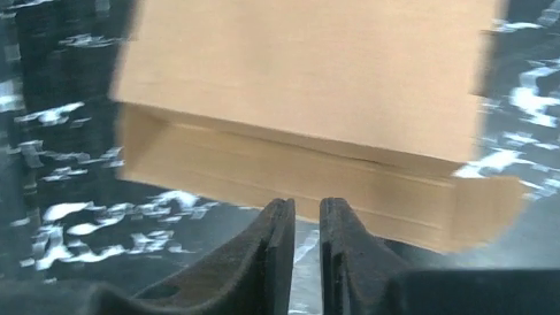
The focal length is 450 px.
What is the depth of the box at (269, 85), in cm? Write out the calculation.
Physical span ≈ 17.8 cm
Edge pixels: (118, 68), (479, 110)
Apparent span = √((479 − 118)² + (110 − 68)²) = 363 px
Depth = focal length × physical span ÷ apparent span = 450 × 17.8 ÷ 363 = 22.1 cm
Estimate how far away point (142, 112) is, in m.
0.240
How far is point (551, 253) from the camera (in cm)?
23.6
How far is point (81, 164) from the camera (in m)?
0.290
